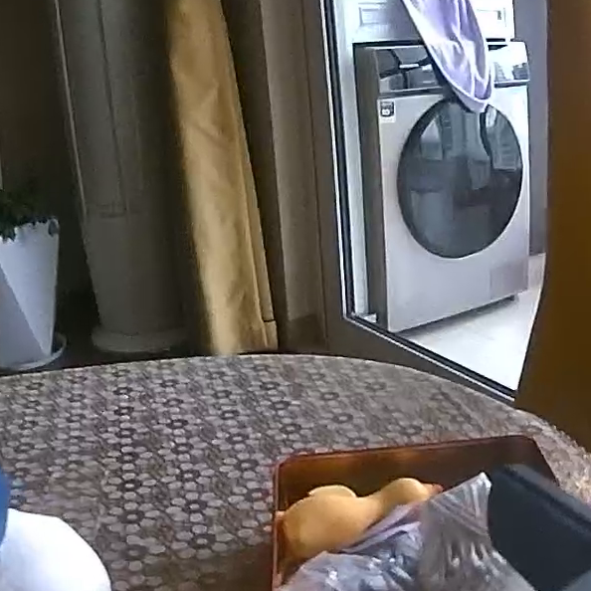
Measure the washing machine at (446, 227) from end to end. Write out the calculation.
True span ≈ 67.7 cm
Edges: (442, 81), (450, 316)
Span in pixels = √((450 − 442)² + (316 − 81)²) = 235 px
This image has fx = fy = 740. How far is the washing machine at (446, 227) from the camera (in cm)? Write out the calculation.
Depth = focal length × true span / span in pixels = 740 × 67.7 / 235 = 213.2 cm
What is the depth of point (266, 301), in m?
1.909
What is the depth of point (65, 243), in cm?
209.9
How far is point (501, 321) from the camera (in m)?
2.111
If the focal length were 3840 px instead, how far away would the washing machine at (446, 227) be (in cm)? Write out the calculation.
Depth = focal length × true span / span in pixels = 3840 × 67.7 / 235 = 1106.2 cm
